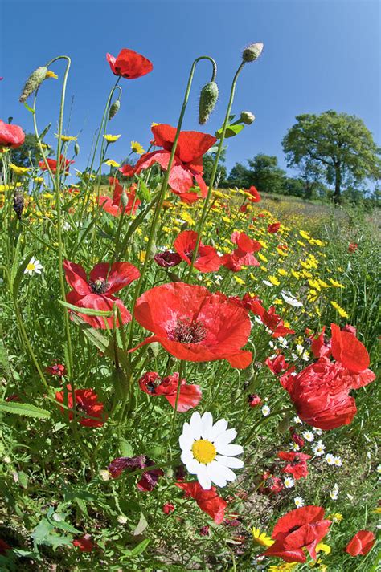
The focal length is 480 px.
larger item between the red poppy @ 194,323 and the dark poppy center @ 187,331: the red poppy
breadth of the white daisy @ 210,450: 1.8 in
measured distance the red poppy @ 194,323 to the dark poppy center @ 187,331: 0.3 in
